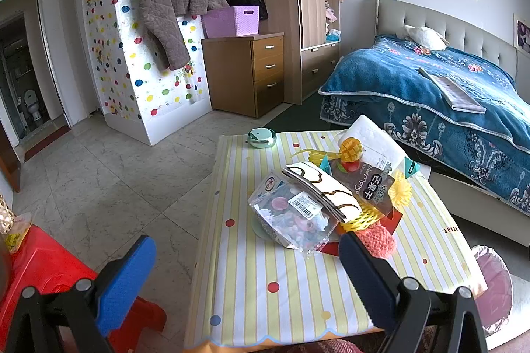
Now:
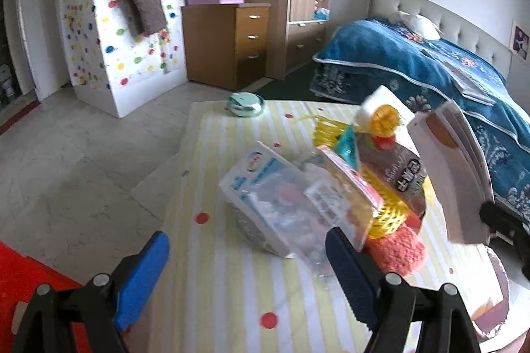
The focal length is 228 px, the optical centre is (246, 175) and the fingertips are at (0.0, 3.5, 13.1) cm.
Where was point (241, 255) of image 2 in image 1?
[256, 246]
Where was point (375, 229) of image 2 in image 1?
[348, 225]
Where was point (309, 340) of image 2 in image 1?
[300, 302]
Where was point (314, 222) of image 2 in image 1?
[297, 218]
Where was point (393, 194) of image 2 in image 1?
[365, 201]
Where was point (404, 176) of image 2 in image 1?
[369, 188]
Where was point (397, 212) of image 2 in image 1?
[370, 214]
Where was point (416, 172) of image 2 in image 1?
[378, 183]
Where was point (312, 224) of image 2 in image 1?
[296, 219]
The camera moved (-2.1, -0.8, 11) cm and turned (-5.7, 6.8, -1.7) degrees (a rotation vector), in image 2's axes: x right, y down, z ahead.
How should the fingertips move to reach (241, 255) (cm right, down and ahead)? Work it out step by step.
In image 1: (256, 246)
Lens distortion: small
With the camera's turn undone = (256, 246) rotated by (5.7, -6.8, 1.7) degrees = (227, 222)
Disparity in y = 222 - 255 = -33 px
Pixels from centre = 222 - 175 = 47 px
Depth = (focal length * move down - pixels from centre * move ahead) / disparity = (228 * (-0.8) - 47 * 11) / (-33) = (-182.4 - 517) / (-33) = -699.4 / (-33) = 21.2 cm
Right of the camera: about -0.5 cm
Down from the camera: about 7.8 cm
From the fingertips = (right, down, depth) - fingertips = (-0.5, 7.8, 21.2) - (0.0, 3.5, 13.1) = (-0.5, 4.3, 8.1) cm
Between the fingers? no
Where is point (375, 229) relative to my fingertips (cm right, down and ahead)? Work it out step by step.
In image 1: (348, 225)
Lens distortion: too large to triangulate
Depth by eye: about 18.9 cm
Right of the camera: about 12.4 cm
Down from the camera: about 5.2 cm
From the fingertips = (right, down, depth) - fingertips = (12.4, 5.2, 18.9) - (0.0, 3.5, 13.1) = (12.4, 1.7, 5.8) cm
Between the fingers? no
